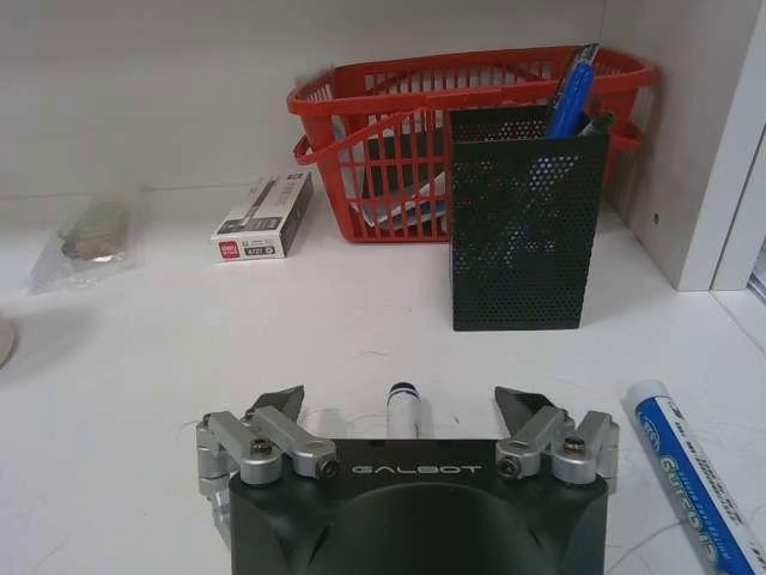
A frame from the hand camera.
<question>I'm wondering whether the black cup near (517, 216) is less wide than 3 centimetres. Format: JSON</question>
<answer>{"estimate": false}</answer>
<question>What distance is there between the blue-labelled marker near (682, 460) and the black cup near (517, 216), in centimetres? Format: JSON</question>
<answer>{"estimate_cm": 12.5}</answer>
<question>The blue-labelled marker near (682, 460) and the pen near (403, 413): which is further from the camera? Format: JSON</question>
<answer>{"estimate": "pen"}</answer>
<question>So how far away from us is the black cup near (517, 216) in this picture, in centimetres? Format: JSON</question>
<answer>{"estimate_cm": 23.2}</answer>
